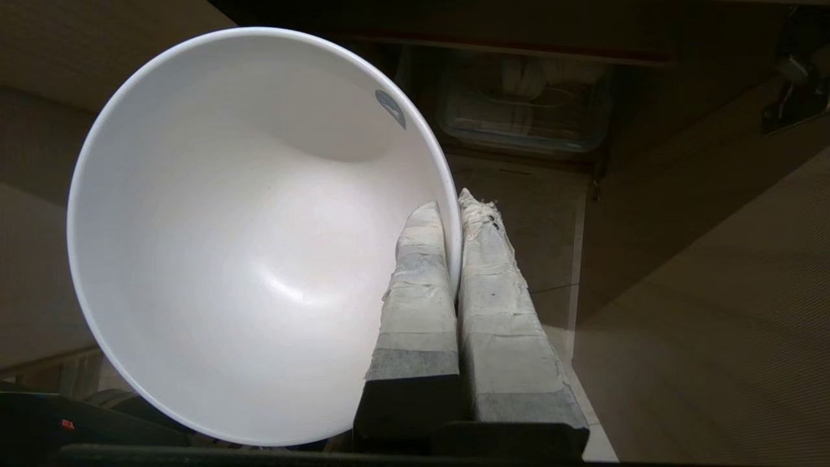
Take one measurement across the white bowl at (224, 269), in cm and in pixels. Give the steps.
Physical size ~ 12.2 cm
Edge pixels: (132, 387), (380, 72)
Apparent size = sqrt((380 - 132)**2 + (387 - 72)**2) = 401 px
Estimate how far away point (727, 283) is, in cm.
32.9
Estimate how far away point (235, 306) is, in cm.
15.8
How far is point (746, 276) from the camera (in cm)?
30.4
